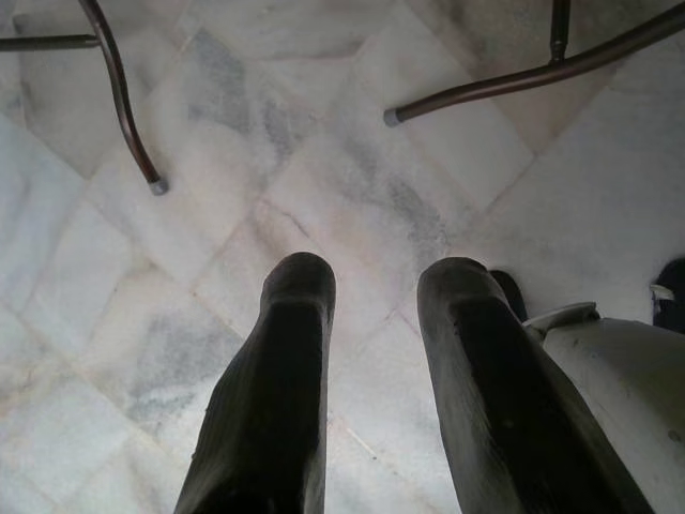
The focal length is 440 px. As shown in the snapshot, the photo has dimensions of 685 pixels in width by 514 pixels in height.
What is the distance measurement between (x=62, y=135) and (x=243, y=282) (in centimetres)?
40.8

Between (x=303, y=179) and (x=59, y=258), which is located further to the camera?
(x=59, y=258)

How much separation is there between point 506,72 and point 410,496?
61.7 cm

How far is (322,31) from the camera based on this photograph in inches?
25.41

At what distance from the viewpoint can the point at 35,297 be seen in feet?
2.451

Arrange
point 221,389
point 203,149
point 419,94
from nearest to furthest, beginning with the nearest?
point 221,389
point 419,94
point 203,149

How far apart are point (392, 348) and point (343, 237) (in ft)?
0.582

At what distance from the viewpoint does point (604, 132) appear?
0.578 m

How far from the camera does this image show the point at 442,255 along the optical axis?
0.618 metres

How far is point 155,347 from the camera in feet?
2.304

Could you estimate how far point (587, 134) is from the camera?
1.907 feet

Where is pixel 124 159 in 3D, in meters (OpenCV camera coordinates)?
(-0.358, -0.160, 0.708)

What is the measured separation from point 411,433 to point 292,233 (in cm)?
33.9

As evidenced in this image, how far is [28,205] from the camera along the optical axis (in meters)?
0.749

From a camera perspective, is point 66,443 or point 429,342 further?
point 66,443

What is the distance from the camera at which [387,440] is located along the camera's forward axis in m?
0.634

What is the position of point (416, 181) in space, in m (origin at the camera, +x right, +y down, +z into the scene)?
(0.103, -0.108, 0.624)

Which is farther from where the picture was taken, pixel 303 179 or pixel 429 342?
pixel 303 179

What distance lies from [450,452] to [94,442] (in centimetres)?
82.8

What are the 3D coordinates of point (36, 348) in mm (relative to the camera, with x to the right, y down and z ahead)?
(-530, 158, 748)

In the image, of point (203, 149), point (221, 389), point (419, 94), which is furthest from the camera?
point (203, 149)

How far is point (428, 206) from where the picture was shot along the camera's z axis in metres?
0.621

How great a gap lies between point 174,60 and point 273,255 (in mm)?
349
